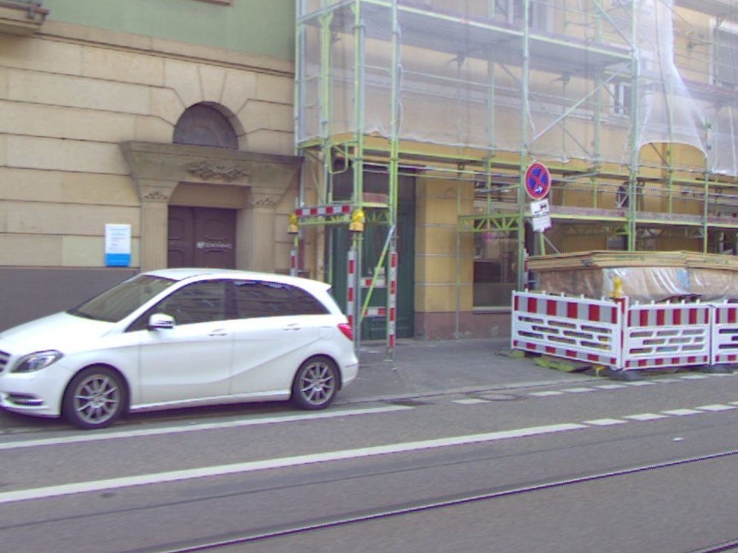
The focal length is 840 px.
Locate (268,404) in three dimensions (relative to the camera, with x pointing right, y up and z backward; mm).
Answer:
(-1136, -1374, -9418)

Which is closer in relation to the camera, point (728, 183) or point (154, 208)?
point (154, 208)

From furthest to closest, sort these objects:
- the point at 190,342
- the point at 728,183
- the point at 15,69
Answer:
the point at 728,183
the point at 15,69
the point at 190,342

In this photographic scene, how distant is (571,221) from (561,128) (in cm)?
203

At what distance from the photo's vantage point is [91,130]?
12.0 m

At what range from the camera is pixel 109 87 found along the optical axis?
12147 millimetres

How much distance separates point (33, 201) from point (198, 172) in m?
2.69

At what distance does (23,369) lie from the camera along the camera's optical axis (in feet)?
25.3

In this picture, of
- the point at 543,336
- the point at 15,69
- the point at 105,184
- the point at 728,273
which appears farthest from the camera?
the point at 728,273

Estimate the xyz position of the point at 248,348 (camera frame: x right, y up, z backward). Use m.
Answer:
(-1.33, -0.76, -9.19)

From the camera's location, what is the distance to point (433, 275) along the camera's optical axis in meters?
16.8

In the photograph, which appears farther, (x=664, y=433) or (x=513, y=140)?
(x=513, y=140)

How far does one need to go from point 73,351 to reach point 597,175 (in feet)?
48.7

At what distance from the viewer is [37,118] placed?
451 inches

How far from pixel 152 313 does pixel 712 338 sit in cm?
1072

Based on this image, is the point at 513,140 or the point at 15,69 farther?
the point at 513,140

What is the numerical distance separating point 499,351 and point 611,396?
3.97 m

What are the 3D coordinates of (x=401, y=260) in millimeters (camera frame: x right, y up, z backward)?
(559, 298, -16617)

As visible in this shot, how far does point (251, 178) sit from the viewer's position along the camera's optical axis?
13.7m

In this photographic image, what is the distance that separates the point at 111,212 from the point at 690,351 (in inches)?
377

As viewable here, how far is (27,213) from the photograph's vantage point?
37.4 ft

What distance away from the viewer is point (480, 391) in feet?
36.0

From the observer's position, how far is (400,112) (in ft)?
52.7
